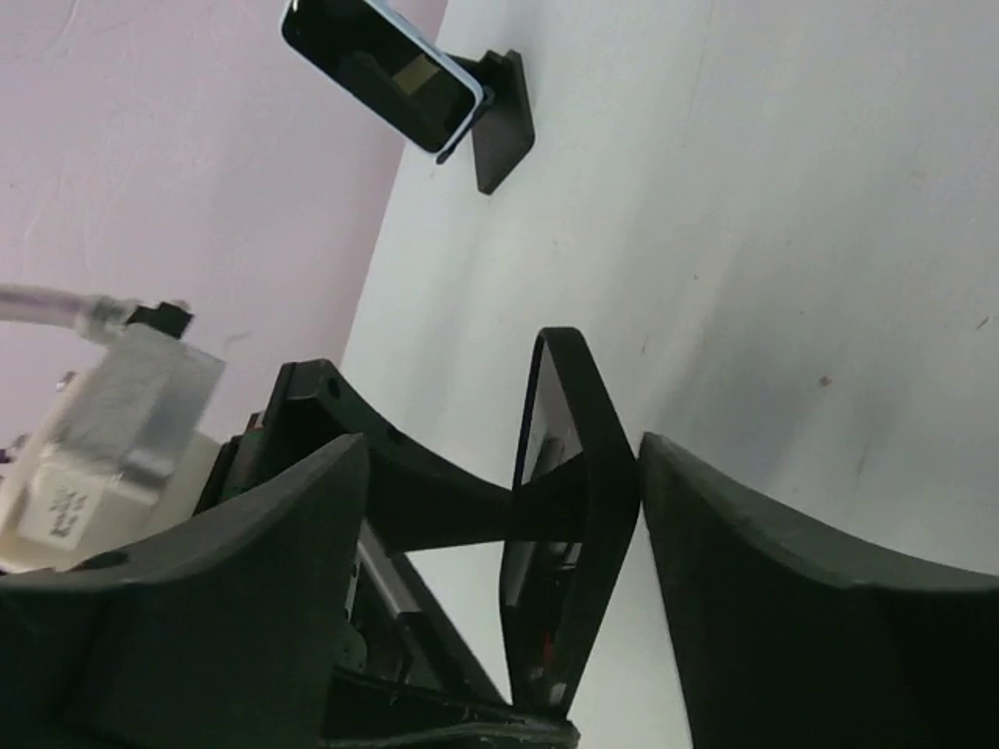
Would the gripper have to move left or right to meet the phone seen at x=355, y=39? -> left
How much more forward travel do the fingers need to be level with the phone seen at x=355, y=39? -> 0.390 m
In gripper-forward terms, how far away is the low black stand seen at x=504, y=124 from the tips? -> 0.400 m
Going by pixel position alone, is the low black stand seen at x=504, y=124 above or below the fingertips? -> above
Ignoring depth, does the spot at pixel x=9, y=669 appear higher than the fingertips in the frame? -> no
